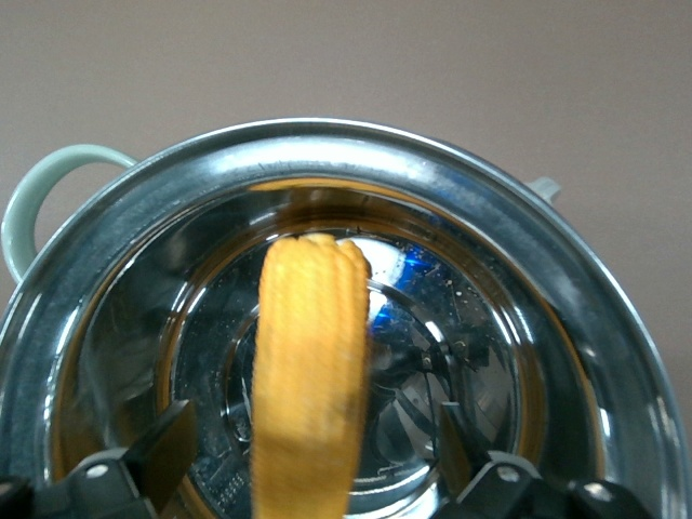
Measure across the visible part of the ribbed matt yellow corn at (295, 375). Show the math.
Physical size ≈ 4.6 cm
Opposite edges: (253, 374), (367, 379)
Size in the image = sqrt((367 - 253)^2 + (379 - 374)^2) = 114 px
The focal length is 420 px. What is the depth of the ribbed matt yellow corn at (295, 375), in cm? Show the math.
Depth = focal length * physical size / size in the image = 420 * 4.6 / 114 = 16.9 cm
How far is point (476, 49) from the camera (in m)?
0.268
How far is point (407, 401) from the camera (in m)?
0.215
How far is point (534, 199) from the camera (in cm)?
12.6
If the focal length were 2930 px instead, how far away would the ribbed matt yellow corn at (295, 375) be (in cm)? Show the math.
Depth = focal length * physical size / size in the image = 2930 * 4.6 / 114 = 118.2 cm
